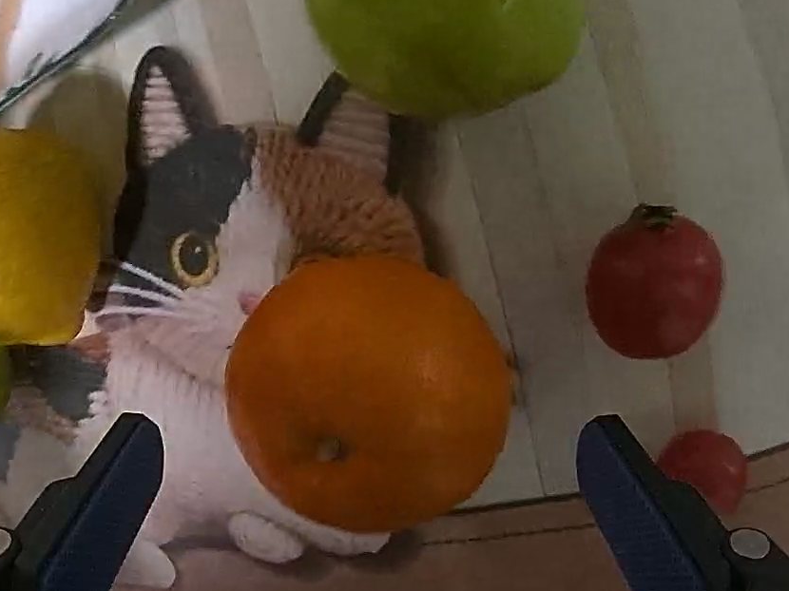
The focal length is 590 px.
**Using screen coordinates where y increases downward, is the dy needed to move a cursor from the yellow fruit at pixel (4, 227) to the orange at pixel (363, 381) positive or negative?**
Positive.

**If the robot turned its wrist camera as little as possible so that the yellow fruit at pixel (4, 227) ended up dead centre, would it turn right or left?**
Left.

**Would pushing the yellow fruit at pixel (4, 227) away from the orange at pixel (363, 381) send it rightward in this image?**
No.

